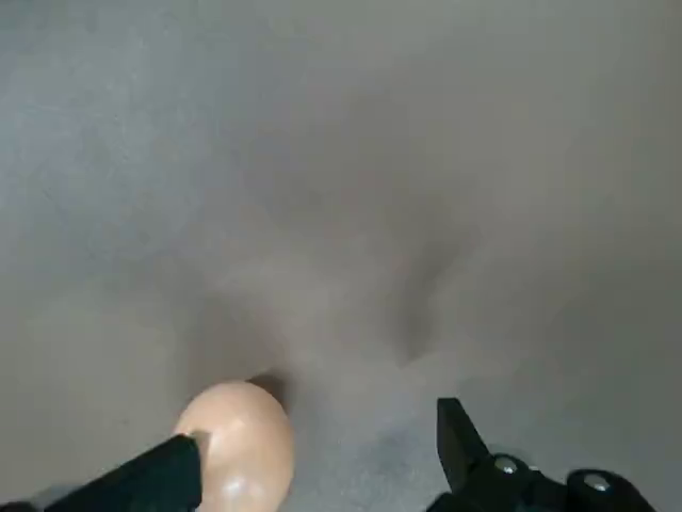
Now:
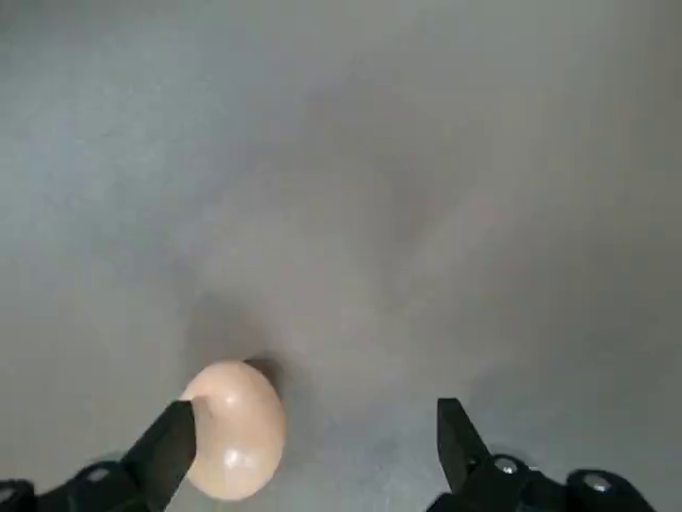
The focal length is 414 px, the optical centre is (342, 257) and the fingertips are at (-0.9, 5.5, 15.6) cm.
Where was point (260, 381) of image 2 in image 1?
[268, 403]
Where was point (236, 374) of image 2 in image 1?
[240, 399]
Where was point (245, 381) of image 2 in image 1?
[252, 403]
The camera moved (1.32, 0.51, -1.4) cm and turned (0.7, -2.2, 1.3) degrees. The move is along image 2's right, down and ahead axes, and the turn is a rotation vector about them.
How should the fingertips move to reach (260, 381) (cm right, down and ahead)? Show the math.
In image 1: (268, 403)
Lens distortion: small
With the camera's turn undone = (268, 403) rotated by (-0.7, 2.2, -1.3) degrees = (287, 409)
Disparity in y = 409 - 381 = 28 px
Pixels from centre = 409 - 257 = 152 px
Depth = (focal length × move down - pixels from centre × move ahead) / disparity = (414 × 0.51 - 152 × (-1.4)) / 28 = (211.14 - (-212.8)) / 28 = 423.94 / 28 = 15.1 cm
Right of the camera = (x - centre x) × depth / focal length = (260 - 342) × 15.1 / 414 = -3.0 cm
Down from the camera = (y - centre y) × depth / focal length = (381 - 257) × 15.1 / 414 = 4.5 cm
From the fingertips = (right, down, depth) - fingertips = (-3.0, 4.5, 15.1) - (-0.9, 5.5, 15.6) = (-2.1, -1.0, -0.5) cm
Between the fingers? maybe
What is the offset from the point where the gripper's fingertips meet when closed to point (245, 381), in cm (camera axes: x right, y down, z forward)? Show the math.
In image 1: (252, 403)
Lens distortion: small
With the camera's turn undone = (252, 403) rotated by (-0.7, 2.2, -1.3) degrees = (272, 409)
Disparity in y = 409 - 381 = 28 px
Pixels from centre = 409 - 257 = 152 px
Depth = (focal length × move down - pixels from centre × move ahead) / disparity = (414 × 0.51 - 152 × (-1.4)) / 28 = (211.14 - (-212.8)) / 28 = 423.94 / 28 = 15.1 cm
Right of the camera = (x - centre x) × depth / focal length = (245 - 342) × 15.1 / 414 = -3.5 cm
Down from the camera = (y - centre y) × depth / focal length = (381 - 257) × 15.1 / 414 = 4.5 cm
From the fingertips = (right, down, depth) - fingertips = (-3.5, 4.5, 15.1) - (-0.9, 5.5, 15.6) = (-2.6, -1.0, -0.5) cm
Between the fingers? maybe
